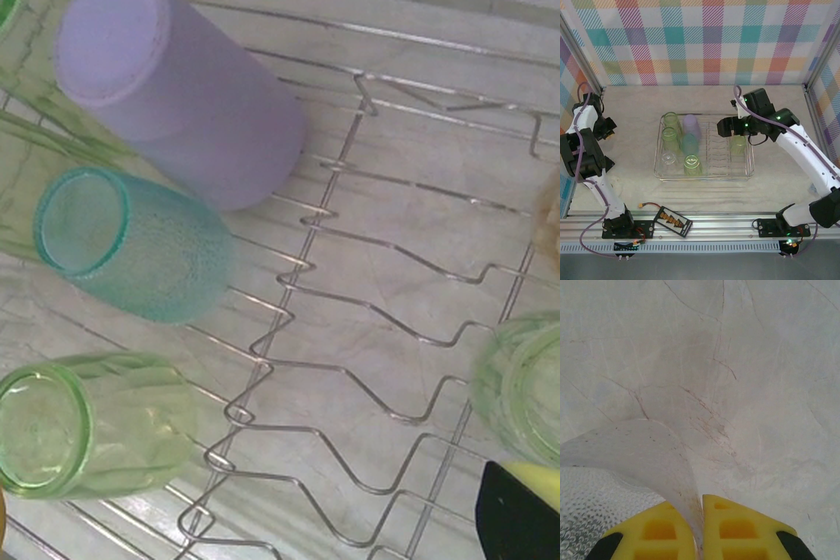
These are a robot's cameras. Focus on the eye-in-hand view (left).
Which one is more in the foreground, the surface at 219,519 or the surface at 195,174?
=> the surface at 195,174
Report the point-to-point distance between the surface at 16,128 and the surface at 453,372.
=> 0.261 m
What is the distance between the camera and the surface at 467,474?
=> 0.312 m
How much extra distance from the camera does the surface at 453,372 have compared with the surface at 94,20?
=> 0.090 m
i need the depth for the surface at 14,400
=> 0.263 m
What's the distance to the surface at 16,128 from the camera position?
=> 0.278 m
